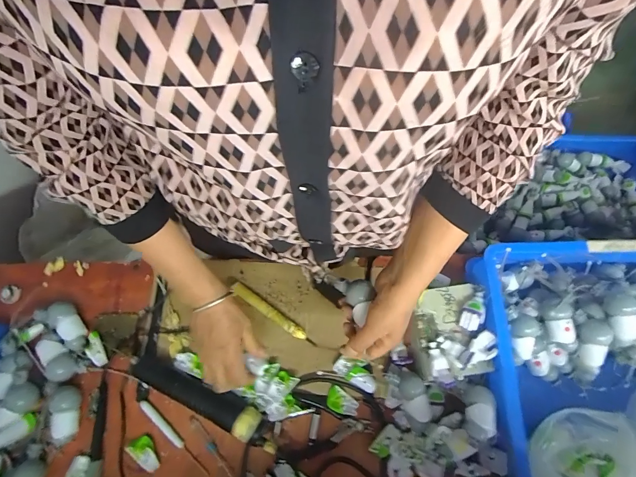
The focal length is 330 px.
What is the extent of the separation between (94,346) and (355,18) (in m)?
0.529

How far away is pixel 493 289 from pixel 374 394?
0.735 feet

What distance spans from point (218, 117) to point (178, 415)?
1.546 ft

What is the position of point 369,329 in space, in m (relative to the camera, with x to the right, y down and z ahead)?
(0.059, 0.105, 0.382)

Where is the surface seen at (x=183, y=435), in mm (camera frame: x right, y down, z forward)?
(-186, 271, 459)

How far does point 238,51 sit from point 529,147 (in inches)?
10.96

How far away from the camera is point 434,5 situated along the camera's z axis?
0.115 meters

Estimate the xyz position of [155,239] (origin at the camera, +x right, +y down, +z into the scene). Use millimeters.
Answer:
(-172, 1, 352)

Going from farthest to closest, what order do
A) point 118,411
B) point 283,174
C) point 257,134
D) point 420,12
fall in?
1. point 118,411
2. point 283,174
3. point 257,134
4. point 420,12

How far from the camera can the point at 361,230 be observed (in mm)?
235

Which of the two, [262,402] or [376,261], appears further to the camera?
[376,261]

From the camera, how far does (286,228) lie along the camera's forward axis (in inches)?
9.21

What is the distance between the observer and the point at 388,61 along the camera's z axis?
126 mm

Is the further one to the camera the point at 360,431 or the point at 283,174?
the point at 360,431

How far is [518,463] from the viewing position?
39.9cm

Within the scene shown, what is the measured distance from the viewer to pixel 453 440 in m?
0.414

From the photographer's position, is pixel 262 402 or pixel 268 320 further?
pixel 268 320

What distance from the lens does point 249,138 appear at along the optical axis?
155 millimetres

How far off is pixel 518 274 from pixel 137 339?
582mm

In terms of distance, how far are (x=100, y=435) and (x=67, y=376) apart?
94mm

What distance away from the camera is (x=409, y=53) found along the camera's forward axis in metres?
0.123

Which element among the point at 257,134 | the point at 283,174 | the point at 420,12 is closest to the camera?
the point at 420,12

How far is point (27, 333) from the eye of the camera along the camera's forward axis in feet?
1.545
